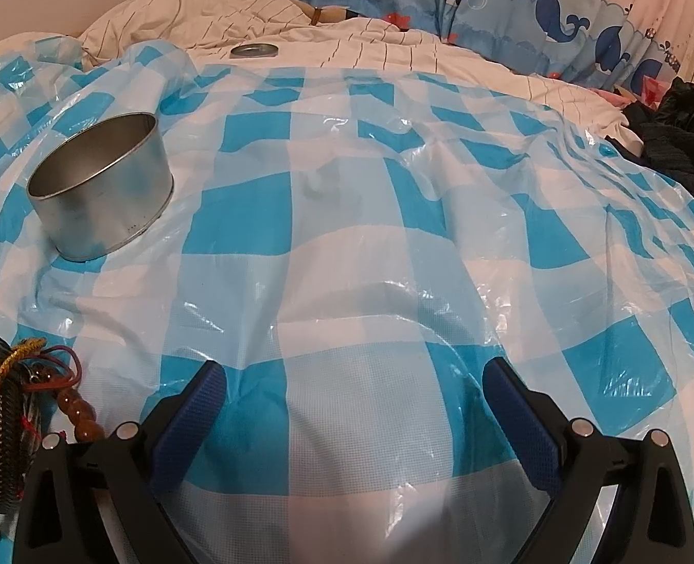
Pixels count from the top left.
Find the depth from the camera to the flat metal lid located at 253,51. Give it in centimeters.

50.5 centimeters

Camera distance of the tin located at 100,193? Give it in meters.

0.121 meters

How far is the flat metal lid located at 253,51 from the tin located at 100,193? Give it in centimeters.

58.0 centimeters

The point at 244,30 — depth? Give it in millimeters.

592 millimeters

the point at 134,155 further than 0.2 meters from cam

no

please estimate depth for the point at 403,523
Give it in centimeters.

7.4 centimeters

